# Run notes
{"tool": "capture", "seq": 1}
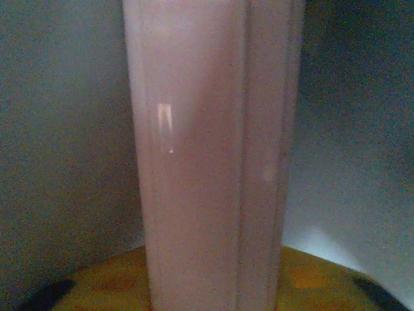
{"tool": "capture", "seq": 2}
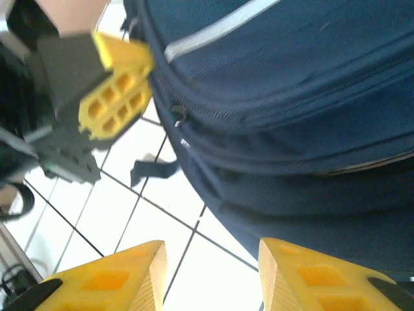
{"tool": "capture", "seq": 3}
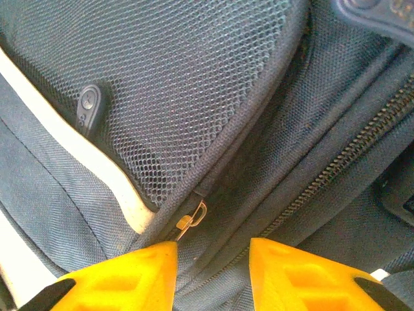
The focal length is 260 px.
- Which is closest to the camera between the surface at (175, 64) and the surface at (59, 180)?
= surface at (175, 64)
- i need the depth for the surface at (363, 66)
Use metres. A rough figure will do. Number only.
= 0.07
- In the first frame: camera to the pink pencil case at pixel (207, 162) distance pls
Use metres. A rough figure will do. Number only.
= 0.05
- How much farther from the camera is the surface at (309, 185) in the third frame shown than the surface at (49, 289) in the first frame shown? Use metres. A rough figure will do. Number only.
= 0.03
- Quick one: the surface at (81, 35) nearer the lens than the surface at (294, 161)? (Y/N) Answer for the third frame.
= N.
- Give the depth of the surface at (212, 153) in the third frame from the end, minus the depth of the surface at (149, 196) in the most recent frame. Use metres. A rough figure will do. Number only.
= -0.04
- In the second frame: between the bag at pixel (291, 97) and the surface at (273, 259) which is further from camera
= bag at pixel (291, 97)
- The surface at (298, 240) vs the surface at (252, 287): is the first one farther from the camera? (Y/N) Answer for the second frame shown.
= N.
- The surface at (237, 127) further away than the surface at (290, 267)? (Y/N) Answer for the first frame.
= N.
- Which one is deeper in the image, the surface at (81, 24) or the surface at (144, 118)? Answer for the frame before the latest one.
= surface at (81, 24)
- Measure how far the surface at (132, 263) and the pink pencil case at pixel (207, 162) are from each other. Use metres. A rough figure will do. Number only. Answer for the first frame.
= 0.04
